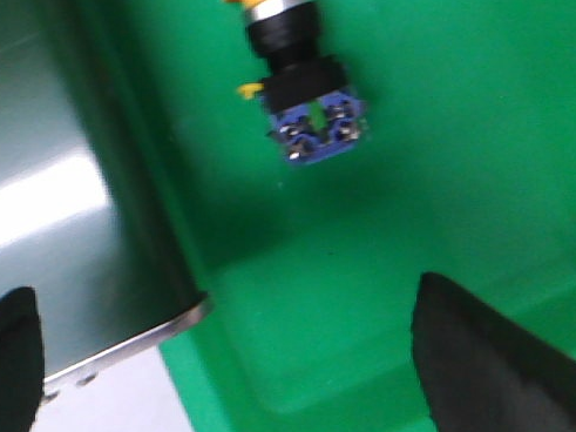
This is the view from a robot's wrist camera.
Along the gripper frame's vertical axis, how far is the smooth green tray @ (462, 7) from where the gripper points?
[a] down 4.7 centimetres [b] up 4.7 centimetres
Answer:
[b]
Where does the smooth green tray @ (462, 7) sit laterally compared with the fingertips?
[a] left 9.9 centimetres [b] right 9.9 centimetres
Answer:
[b]
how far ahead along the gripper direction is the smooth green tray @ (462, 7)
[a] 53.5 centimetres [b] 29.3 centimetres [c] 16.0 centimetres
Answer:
[c]
